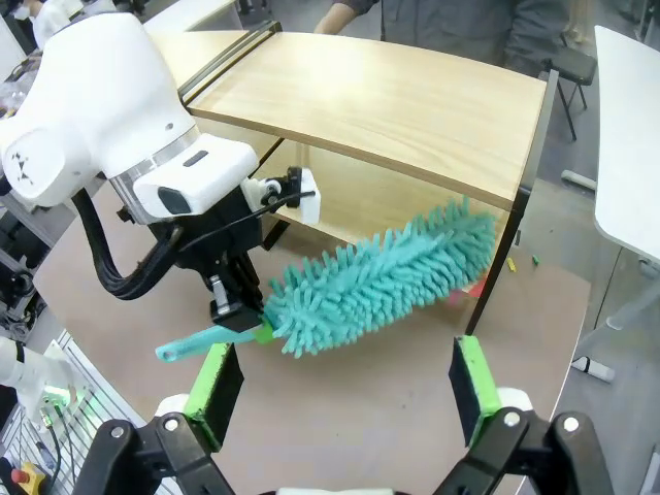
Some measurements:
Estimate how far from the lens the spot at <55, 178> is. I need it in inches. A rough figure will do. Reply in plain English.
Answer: In this image, the depth of the spot at <55, 178> is roughly 8 inches.
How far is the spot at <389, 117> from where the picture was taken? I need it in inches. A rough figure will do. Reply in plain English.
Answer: The spot at <389, 117> lies at roughly 14 inches from the camera.
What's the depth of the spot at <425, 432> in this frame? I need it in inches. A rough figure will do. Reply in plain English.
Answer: The spot at <425, 432> is at a depth of 19 inches.
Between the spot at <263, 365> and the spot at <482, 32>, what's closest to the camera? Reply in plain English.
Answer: Looking at the spot at <263, 365> and the spot at <482, 32>, what sits nearer the lens is the spot at <263, 365>.
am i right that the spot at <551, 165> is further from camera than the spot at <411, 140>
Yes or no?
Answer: yes
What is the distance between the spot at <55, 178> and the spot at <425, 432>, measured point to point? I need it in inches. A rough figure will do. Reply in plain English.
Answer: The Euclidean distance from the spot at <55, 178> to the spot at <425, 432> measures 21 inches.
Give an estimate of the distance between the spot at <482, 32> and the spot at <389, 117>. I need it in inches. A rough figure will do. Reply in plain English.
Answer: The actual distance between the spot at <482, 32> and the spot at <389, 117> is close to 23 inches.
